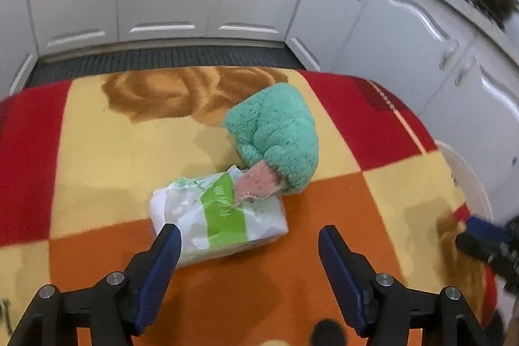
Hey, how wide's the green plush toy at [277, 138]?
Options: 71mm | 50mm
50mm
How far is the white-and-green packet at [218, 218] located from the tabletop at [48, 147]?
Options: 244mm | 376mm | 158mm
158mm
